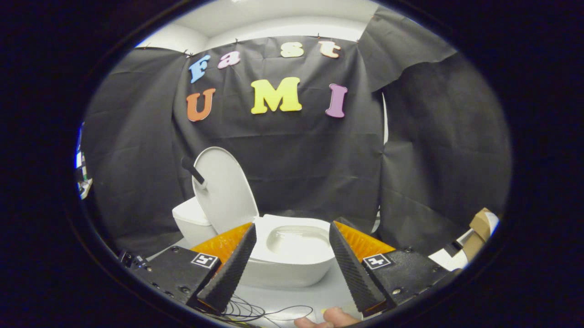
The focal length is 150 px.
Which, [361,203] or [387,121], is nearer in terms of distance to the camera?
[387,121]

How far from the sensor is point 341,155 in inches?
46.10

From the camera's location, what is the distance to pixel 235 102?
1.059 metres

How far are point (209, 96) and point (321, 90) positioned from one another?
1.004 metres

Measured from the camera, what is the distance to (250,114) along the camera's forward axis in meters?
1.075

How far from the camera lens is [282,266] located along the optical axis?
38.3cm

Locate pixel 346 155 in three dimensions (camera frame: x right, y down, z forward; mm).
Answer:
(411, -104, 1150)

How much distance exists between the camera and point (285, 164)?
1.179m

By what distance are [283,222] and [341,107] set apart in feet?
3.330

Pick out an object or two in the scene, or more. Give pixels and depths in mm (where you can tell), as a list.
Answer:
- small white toilet (292,262): 377 mm
- cardboard box (479,232)
- white tank (191,221): 342 mm
- bowl (299,241): 523 mm
- short dark handle (192,170)

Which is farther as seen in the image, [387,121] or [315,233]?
[387,121]

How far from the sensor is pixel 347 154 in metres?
1.143

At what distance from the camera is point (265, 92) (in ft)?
3.351

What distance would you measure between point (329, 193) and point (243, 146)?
2.840 ft

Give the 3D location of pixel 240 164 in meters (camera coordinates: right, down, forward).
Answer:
(-0.465, -0.019, 1.174)

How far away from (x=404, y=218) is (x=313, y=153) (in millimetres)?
889

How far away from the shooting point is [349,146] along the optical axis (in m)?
1.116
